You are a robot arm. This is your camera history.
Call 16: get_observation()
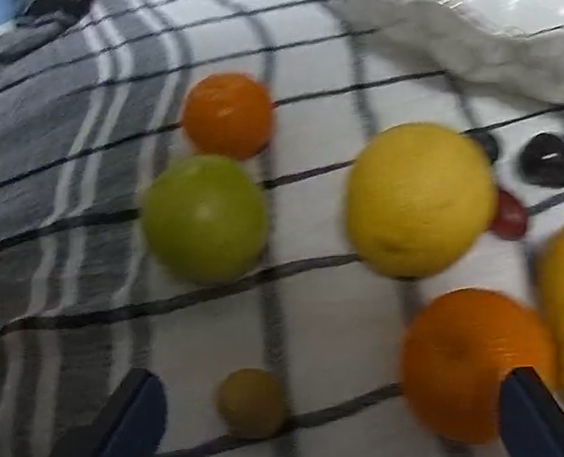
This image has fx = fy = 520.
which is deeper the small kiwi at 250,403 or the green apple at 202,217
the green apple
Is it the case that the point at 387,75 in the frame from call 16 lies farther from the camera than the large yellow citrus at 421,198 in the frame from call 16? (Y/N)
Y
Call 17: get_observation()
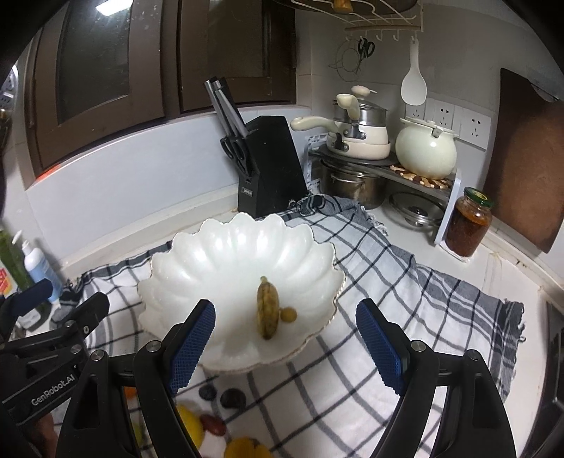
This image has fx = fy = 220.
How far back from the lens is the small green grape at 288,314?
roughly 28.4 cm
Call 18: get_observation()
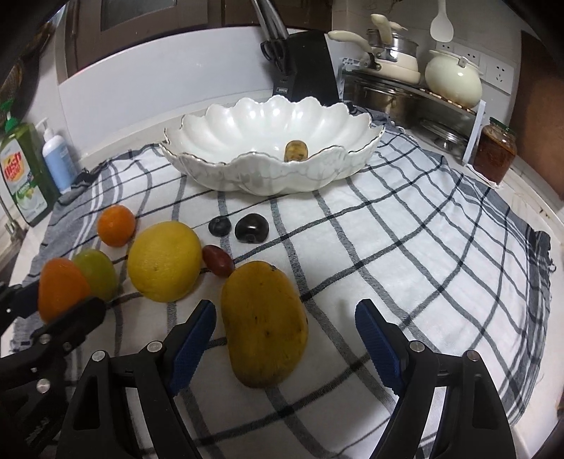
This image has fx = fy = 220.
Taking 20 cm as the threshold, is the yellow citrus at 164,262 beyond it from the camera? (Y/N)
N
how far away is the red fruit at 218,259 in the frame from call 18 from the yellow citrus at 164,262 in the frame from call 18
roughly 4.6 cm
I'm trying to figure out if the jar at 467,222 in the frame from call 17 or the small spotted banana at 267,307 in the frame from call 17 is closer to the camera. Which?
the small spotted banana
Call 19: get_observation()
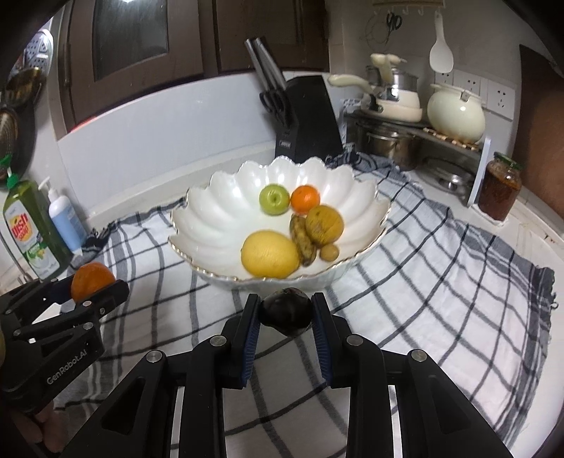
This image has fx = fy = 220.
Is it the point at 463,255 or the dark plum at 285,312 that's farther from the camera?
the point at 463,255
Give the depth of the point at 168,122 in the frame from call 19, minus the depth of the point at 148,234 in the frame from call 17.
-6.3 cm
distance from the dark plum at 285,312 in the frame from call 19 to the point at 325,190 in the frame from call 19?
roughly 28.8 cm
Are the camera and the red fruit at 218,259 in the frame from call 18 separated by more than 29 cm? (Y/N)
N
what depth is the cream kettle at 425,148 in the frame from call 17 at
roughly 36.6 cm
